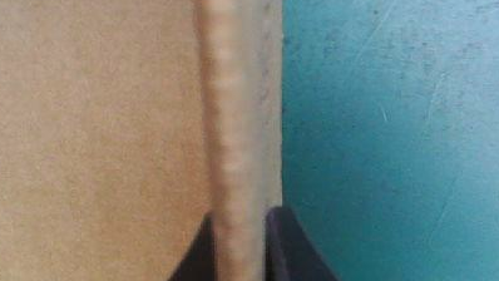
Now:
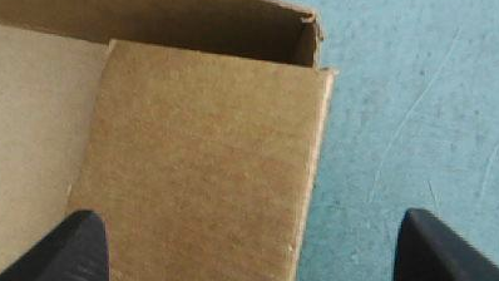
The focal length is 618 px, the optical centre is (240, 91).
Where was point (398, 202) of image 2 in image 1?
[353, 122]
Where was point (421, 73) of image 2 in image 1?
[375, 12]
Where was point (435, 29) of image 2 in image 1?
out of view
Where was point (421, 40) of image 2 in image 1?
out of view
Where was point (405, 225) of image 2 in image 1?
on the gripper
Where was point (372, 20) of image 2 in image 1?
out of view
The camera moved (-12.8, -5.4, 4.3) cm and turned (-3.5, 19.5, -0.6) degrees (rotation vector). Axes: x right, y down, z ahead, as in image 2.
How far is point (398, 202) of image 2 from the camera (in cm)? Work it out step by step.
Match in image 1: (353, 122)
Lens distortion: small
With the camera's turn undone = (353, 122) rotated by (3.5, -19.5, 0.6) degrees = (140, 84)
Parallax in x = 140 − 398 = -258 px
Pixels from centre = 140 − 240 = -100 px
Depth = (focal length × move right − pixels from centre × move ahead) / parallax = (618 × (-12.8) − (-100) × 4.3) / (-258) = (-7910.4 − (-430)) / (-258) = -7480.4 / (-258) = 29.0 cm
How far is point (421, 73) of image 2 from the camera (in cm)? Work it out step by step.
Match in image 1: (375, 12)
Lens distortion: small
With the camera's turn undone = (375, 12) rotated by (3.5, -19.5, 0.6) degrees = (163, -25)
Parallax in x = 163 − 421 = -258 px
Pixels from centre = 163 − 240 = -77 px
Depth = (focal length × move right − pixels from centre × move ahead) / parallax = (618 × (-12.8) − (-77) × 4.3) / (-258) = (-7910.4 − (-331.1)) / (-258) = -7579.3 / (-258) = 29.4 cm
